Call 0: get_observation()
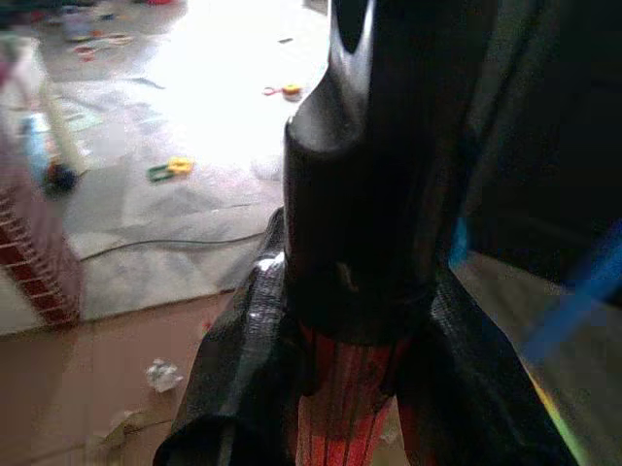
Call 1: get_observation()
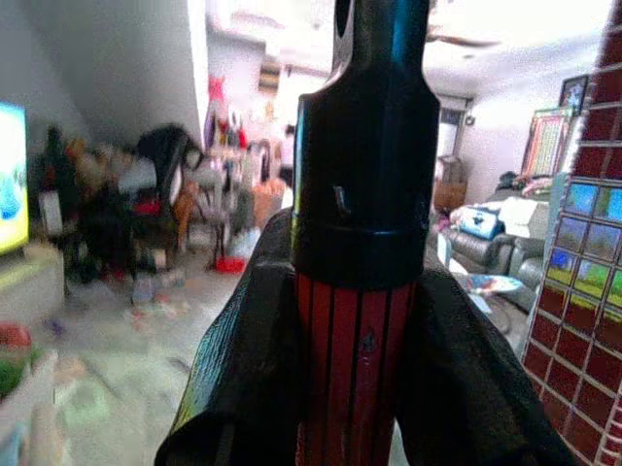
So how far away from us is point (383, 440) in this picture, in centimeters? 7.4 centimetres
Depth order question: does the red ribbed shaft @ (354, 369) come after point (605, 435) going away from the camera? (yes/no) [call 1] no
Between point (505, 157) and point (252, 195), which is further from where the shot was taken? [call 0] point (252, 195)
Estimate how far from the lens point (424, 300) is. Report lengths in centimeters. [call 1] 6.9 centimetres
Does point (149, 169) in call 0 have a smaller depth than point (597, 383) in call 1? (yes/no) no
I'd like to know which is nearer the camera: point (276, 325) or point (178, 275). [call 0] point (276, 325)
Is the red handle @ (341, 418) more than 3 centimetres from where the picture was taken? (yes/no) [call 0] yes
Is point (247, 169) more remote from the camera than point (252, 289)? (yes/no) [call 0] yes
